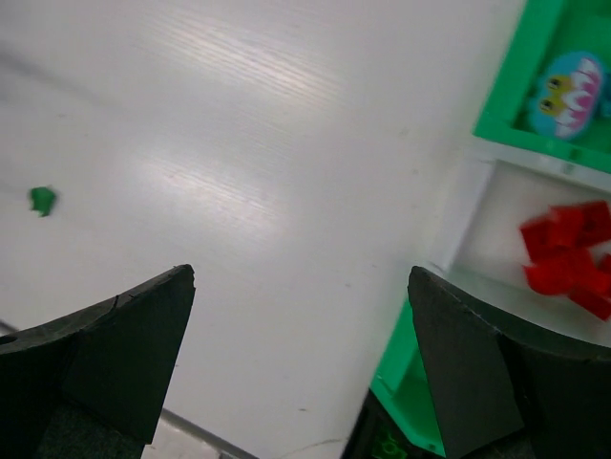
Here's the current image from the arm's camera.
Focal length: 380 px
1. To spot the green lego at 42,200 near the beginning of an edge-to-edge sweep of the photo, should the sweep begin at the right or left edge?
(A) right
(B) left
(B)
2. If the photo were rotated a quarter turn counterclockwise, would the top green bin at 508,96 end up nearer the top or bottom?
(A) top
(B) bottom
(A)
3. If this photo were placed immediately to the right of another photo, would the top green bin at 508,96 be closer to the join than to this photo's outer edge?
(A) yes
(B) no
(B)
